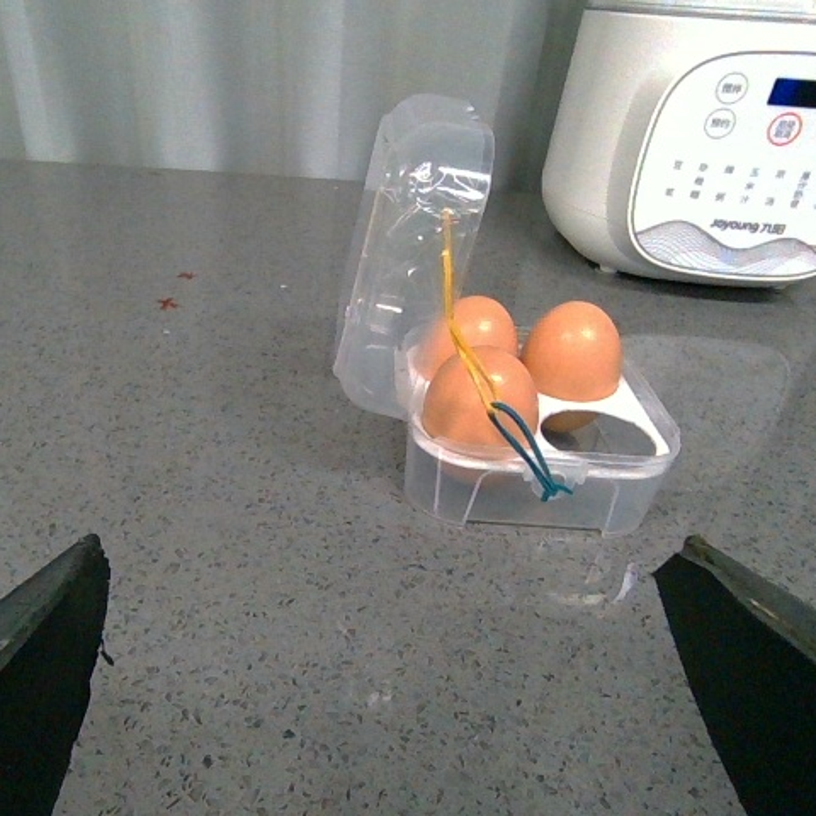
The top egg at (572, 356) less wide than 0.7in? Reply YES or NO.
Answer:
NO
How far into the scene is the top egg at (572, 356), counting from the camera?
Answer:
11.2in
